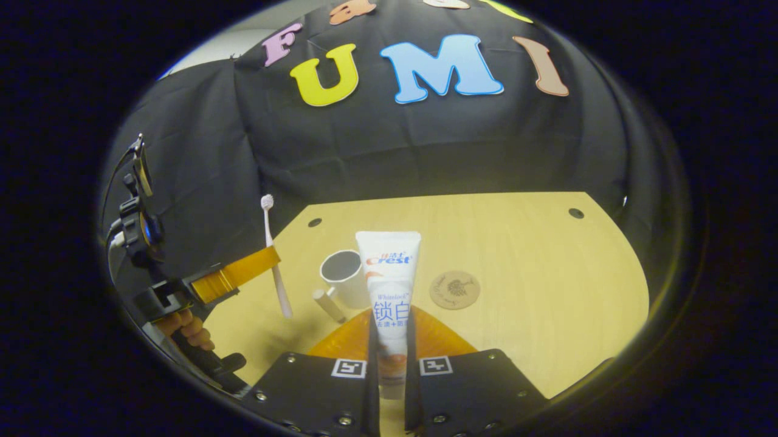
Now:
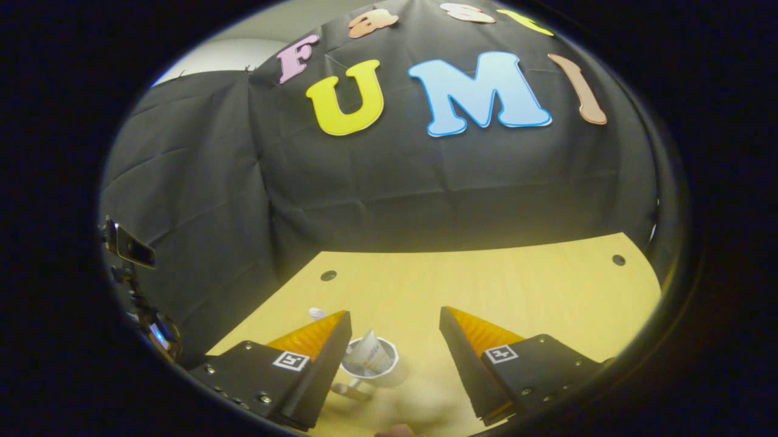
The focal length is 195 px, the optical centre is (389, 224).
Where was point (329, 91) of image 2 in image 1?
[310, 71]
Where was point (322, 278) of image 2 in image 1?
[309, 225]
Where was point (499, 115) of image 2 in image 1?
[456, 85]
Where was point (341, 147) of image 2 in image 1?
[322, 116]
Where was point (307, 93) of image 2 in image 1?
[291, 73]
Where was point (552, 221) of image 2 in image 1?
[508, 174]
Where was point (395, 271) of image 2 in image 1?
[369, 213]
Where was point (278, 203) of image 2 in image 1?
[266, 168]
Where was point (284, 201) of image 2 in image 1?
[273, 166]
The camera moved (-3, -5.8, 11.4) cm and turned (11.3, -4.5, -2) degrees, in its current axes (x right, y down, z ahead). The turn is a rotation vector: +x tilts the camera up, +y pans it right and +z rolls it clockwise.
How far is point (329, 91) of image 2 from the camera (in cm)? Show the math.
Same point in image 1: (310, 71)
Lens distortion: too large to triangulate
Estimated depth ≈ 52.3 cm
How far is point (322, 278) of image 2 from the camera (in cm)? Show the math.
Same point in image 1: (309, 225)
Lens distortion: too large to triangulate
Estimated depth ≈ 50.2 cm
